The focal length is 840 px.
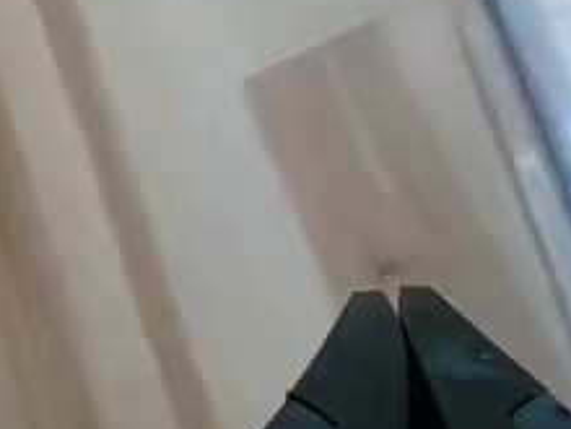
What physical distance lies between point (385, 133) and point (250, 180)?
34 mm

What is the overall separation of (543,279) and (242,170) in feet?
0.244

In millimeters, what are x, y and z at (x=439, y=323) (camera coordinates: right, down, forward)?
(17, 12, 95)

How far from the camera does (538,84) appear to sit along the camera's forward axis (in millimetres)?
196

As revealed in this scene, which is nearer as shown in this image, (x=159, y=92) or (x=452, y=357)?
(x=452, y=357)

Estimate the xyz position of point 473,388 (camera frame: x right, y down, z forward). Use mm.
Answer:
(17, 16, 78)

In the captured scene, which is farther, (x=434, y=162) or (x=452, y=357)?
(x=434, y=162)

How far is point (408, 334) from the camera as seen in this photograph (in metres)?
0.091

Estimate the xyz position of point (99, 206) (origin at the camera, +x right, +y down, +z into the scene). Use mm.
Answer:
(-46, -2, 212)

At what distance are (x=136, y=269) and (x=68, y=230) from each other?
2.1cm

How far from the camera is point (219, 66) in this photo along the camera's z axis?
0.703ft

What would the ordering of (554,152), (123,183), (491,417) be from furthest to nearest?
(123,183) → (554,152) → (491,417)

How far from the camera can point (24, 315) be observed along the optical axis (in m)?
0.209

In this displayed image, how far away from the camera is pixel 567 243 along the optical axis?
18.6 cm

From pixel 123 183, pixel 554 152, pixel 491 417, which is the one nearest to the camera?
pixel 491 417

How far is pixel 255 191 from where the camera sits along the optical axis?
20.4 cm

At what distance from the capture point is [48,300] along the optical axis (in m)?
0.208

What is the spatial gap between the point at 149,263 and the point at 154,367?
2.5 centimetres

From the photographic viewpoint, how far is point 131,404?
198 millimetres

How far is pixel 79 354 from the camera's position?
203mm

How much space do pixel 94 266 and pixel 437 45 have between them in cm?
9.9

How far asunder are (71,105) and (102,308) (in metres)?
0.054

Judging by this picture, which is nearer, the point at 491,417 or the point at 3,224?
the point at 491,417
